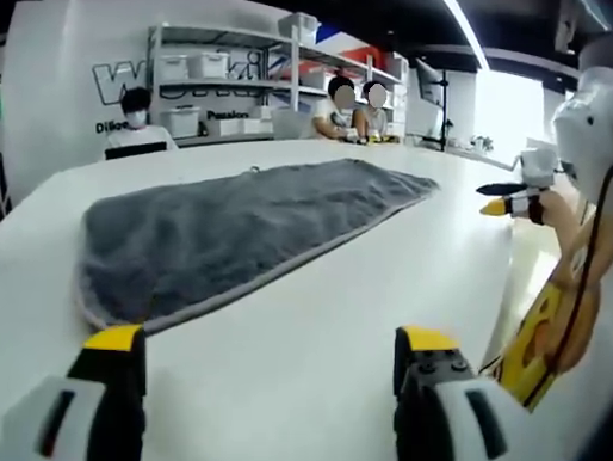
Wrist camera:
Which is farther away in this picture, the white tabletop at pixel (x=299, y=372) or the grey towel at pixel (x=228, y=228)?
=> Looking at the white tabletop at pixel (x=299, y=372) and the grey towel at pixel (x=228, y=228), the one further back is the grey towel.
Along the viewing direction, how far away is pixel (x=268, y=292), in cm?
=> Pixel (x=268, y=292) sits 20.5 cm from the camera.
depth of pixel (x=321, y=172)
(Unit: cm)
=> Looking through the camera, pixel (x=321, y=172) is about 57.0 cm away.
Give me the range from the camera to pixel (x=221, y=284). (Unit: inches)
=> Along the camera's viewing axis, pixel (x=221, y=284) is 7.7 in out.
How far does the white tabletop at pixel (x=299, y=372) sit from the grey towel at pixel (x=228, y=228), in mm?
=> The segment joining the grey towel at pixel (x=228, y=228) and the white tabletop at pixel (x=299, y=372) has a length of 190 mm.
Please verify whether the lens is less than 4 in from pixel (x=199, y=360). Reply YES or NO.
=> NO
